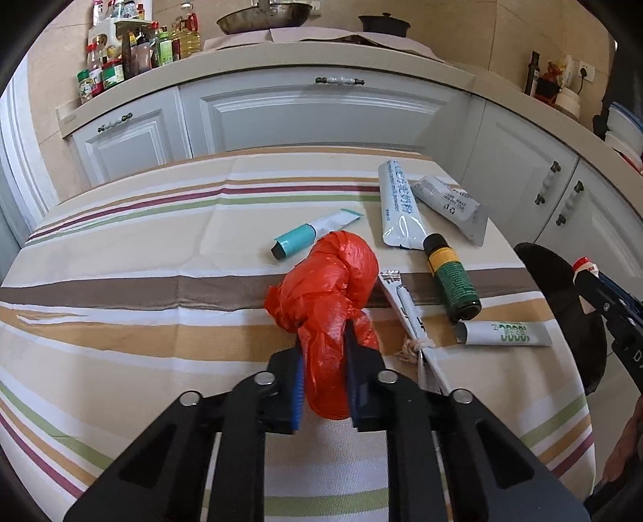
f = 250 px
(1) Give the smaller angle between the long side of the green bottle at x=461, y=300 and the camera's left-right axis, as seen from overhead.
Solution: 83°
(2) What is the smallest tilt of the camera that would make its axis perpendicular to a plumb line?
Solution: 47°
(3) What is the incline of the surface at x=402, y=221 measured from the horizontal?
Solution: 19°
